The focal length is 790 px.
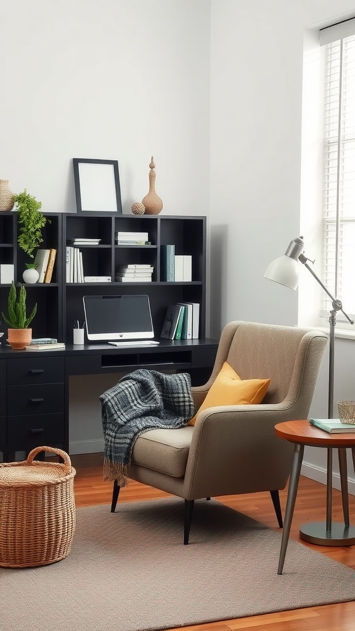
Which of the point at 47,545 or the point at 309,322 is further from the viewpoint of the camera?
the point at 309,322

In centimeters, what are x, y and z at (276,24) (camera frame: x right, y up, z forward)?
(59, 173, 468)

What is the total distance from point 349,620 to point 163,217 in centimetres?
298

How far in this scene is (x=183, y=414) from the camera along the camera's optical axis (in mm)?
3875

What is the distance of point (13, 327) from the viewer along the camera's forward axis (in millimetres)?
4527

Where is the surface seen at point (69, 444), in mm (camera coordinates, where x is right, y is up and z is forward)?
(-696, -831, 5062)

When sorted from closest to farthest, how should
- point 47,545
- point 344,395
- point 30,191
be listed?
point 47,545, point 344,395, point 30,191

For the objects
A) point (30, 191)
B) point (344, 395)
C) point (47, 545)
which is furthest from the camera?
point (30, 191)

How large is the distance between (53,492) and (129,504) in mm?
952

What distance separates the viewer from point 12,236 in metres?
4.66

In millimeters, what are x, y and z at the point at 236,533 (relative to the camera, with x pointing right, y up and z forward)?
(267, -979, 3525)

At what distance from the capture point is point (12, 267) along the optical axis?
4.65 metres

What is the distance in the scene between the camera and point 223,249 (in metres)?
5.34

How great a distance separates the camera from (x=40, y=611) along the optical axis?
8.75 ft

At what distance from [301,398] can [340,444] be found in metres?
0.60

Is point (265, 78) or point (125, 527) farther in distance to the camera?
point (265, 78)

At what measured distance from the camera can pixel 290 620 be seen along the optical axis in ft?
8.71

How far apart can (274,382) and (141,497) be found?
1020 mm

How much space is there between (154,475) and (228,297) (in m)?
2.00

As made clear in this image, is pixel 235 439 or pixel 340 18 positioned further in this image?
pixel 340 18

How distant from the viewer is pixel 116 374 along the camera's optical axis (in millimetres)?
5230

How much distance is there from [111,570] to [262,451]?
0.85 meters

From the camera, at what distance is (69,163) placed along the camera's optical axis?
4992 millimetres
